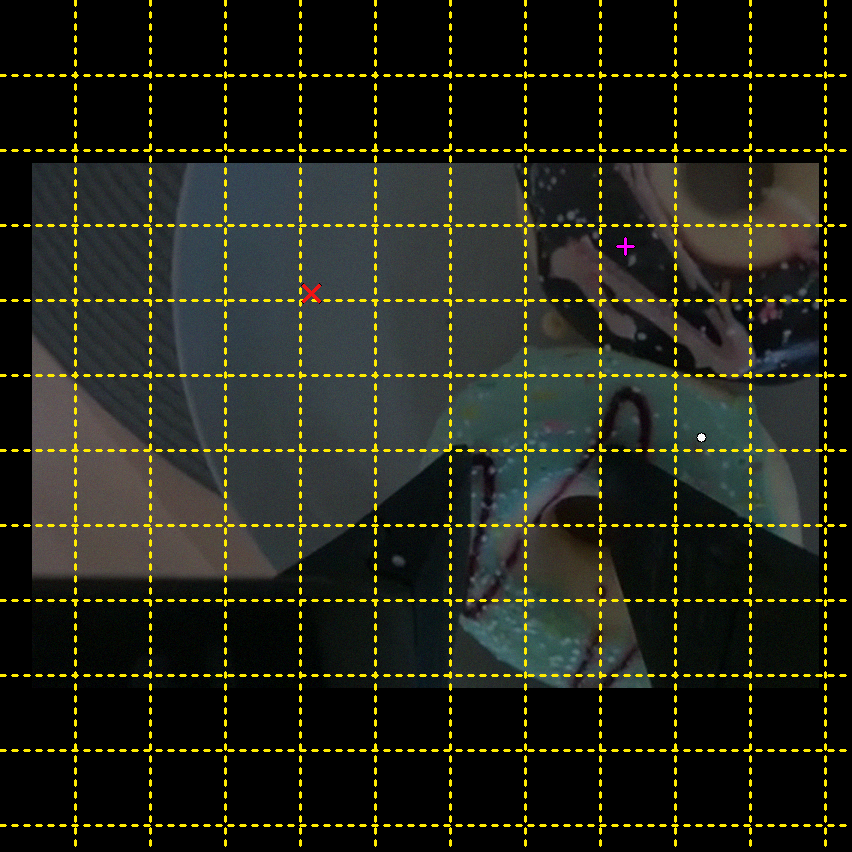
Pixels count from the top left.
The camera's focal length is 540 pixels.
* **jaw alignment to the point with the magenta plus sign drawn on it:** right 0.01 m, up 0.05 m
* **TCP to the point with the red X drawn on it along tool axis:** 0.05 m
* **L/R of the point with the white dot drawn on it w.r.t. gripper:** right
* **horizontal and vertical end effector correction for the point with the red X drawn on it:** left 0.06 m, up 0.03 m
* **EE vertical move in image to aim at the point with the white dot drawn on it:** up
